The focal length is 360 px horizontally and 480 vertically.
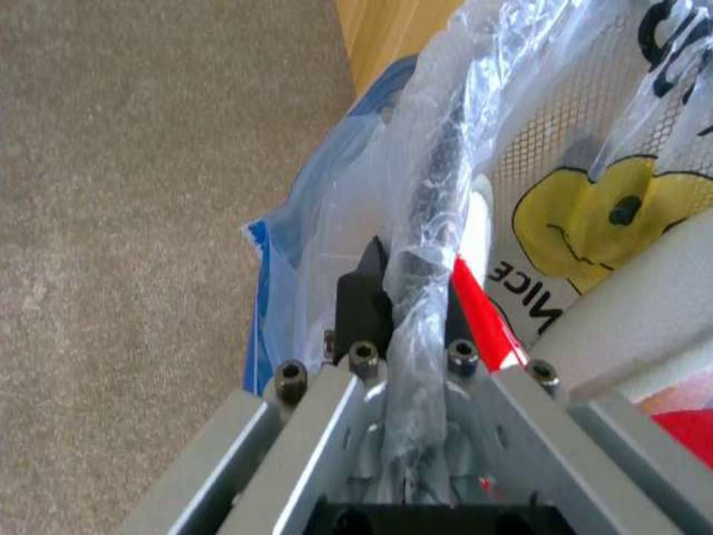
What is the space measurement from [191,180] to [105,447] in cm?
22.7

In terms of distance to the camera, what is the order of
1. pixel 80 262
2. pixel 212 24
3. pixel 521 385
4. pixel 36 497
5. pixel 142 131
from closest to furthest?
1. pixel 521 385
2. pixel 36 497
3. pixel 80 262
4. pixel 142 131
5. pixel 212 24

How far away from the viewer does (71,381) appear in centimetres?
34.5

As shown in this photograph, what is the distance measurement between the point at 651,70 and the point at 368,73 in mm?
379

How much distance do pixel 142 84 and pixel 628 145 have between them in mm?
484

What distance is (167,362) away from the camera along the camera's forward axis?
37.4 centimetres

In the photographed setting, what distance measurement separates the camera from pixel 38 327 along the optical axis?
346 millimetres

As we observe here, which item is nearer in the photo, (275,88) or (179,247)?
(179,247)

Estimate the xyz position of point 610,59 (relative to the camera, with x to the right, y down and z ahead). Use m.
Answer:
(0.102, -0.064, 0.144)

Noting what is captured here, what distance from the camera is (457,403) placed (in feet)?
0.313

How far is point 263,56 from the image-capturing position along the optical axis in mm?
493

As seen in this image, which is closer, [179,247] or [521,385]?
[521,385]

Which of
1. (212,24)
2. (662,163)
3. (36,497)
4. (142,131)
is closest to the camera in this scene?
(662,163)

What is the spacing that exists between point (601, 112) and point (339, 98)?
40.4cm

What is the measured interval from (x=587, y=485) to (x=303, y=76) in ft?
1.678

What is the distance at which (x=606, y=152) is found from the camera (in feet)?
0.524

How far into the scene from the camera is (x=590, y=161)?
0.164 meters

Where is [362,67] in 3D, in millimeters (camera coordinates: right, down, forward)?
(9, -207, 492)

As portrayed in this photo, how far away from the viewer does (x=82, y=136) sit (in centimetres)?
39.7

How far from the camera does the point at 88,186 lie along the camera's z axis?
1.274ft

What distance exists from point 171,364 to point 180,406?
34mm

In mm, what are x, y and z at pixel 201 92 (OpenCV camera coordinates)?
(-194, -168, 453)

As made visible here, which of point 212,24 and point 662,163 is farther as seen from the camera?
point 212,24
